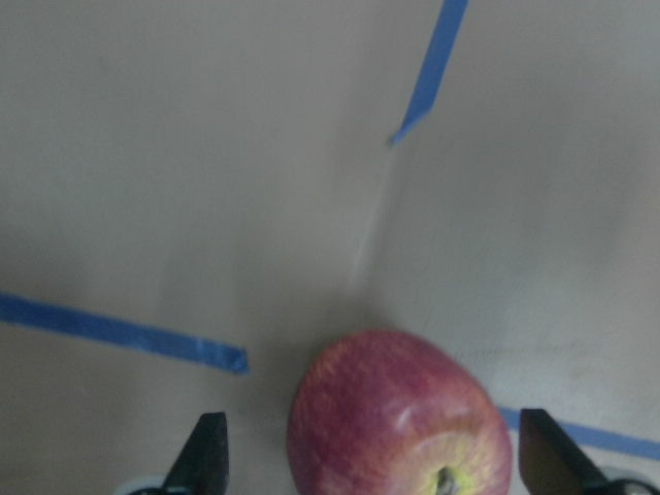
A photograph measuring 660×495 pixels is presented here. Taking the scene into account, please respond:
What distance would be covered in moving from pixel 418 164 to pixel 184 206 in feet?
0.31

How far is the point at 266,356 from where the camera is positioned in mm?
194

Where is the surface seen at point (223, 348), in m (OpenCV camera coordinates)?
(-0.043, 0.039, 0.190)

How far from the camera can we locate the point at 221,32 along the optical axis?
0.17m

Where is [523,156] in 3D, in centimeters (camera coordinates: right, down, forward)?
(8.3, -4.1, 20.9)

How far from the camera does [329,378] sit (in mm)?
181

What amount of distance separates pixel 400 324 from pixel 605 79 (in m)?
0.14

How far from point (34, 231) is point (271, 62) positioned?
10.4 centimetres

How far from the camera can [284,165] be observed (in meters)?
0.18

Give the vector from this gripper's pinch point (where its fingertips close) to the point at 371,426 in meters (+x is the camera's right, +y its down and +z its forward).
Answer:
(0.001, 0.002, 0.001)

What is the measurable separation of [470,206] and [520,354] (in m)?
0.07

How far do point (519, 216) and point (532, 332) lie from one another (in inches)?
2.19

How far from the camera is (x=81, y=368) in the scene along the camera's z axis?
178mm

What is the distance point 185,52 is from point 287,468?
0.17m

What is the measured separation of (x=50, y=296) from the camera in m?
0.17

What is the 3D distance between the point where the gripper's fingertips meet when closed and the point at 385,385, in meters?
0.01

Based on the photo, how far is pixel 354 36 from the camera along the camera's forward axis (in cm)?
18.4

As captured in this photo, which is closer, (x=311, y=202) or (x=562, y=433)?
(x=562, y=433)

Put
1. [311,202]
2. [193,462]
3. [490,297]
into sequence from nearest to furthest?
1. [193,462]
2. [311,202]
3. [490,297]

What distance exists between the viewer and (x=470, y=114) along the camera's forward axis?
201 millimetres

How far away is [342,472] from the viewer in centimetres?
16.2

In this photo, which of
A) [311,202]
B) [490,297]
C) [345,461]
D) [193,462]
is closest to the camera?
[193,462]

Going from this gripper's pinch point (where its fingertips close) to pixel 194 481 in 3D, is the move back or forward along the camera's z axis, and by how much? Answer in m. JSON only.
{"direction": "back", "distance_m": 0.047}

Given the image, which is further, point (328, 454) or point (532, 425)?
point (328, 454)

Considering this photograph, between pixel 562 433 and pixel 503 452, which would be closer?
pixel 562 433

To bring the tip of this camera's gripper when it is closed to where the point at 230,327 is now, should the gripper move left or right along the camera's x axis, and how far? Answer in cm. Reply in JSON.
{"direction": "left", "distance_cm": 5.3}

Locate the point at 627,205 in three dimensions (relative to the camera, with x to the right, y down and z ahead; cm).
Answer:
(14.0, -2.1, 22.7)
